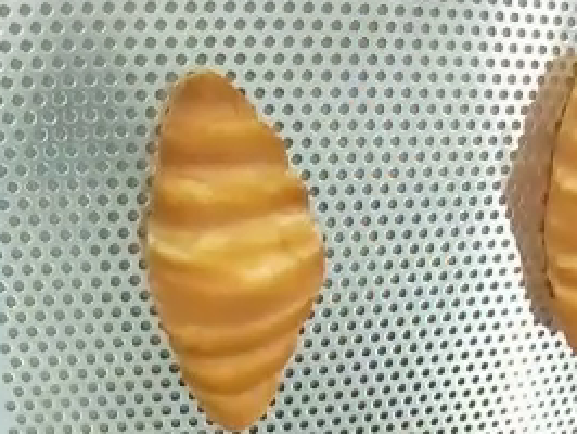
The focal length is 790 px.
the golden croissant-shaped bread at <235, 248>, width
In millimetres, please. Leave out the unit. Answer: 64
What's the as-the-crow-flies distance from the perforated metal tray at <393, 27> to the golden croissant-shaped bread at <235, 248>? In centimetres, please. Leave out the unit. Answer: 12.0
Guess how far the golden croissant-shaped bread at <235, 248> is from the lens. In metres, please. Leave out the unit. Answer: 0.280
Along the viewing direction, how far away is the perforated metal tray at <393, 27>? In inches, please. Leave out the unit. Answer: 12.3
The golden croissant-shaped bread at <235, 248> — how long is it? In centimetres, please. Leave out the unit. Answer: 12.9
